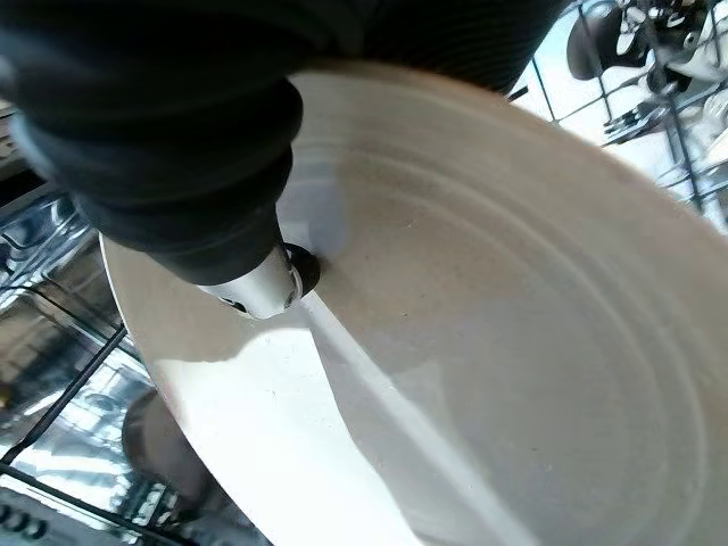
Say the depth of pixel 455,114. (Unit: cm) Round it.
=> 6cm
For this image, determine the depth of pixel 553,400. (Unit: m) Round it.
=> 0.10m
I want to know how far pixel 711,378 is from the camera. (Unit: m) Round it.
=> 0.07m
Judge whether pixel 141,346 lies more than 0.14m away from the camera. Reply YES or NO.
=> YES
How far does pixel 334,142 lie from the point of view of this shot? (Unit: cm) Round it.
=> 8cm
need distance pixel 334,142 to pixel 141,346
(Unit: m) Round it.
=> 0.15m
